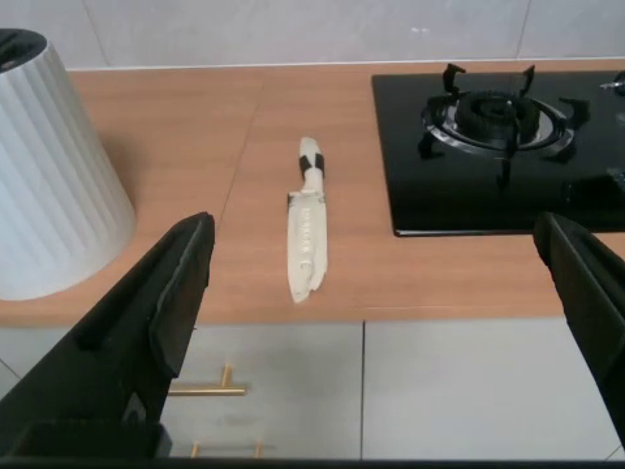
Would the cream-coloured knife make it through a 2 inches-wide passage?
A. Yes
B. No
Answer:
A
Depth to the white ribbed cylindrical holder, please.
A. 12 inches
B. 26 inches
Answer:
A
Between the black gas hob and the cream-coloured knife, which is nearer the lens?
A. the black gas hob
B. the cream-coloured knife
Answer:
B
